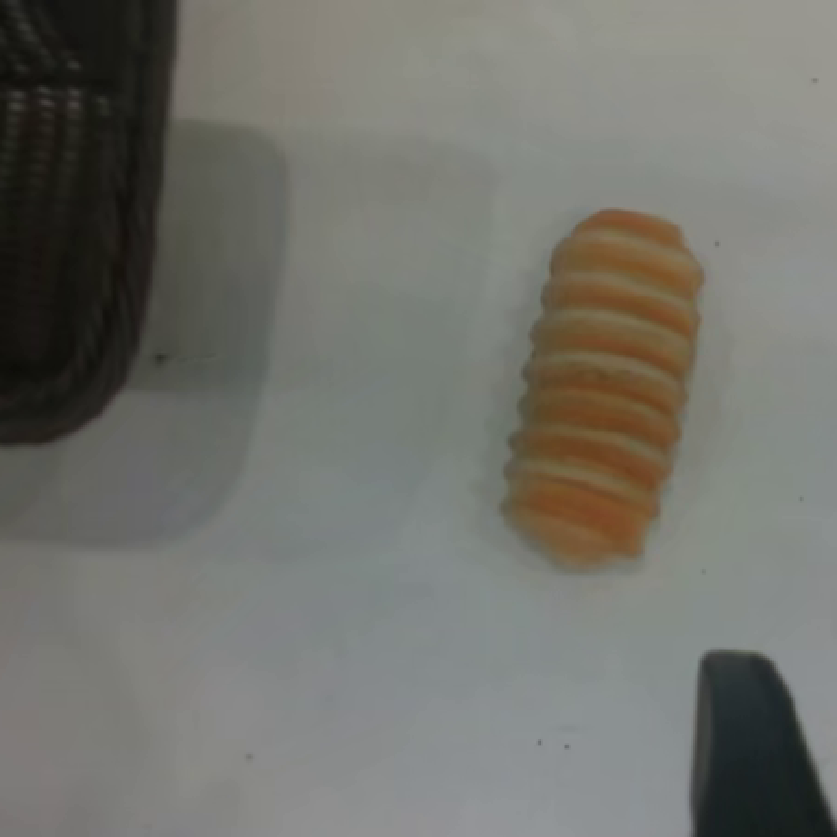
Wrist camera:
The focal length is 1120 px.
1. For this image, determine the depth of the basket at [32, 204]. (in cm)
about 48.4 centimetres
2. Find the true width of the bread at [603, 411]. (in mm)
about 63 millimetres
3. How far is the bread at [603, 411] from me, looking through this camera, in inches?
about 16.2 inches
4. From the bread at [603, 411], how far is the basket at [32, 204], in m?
about 0.264 metres
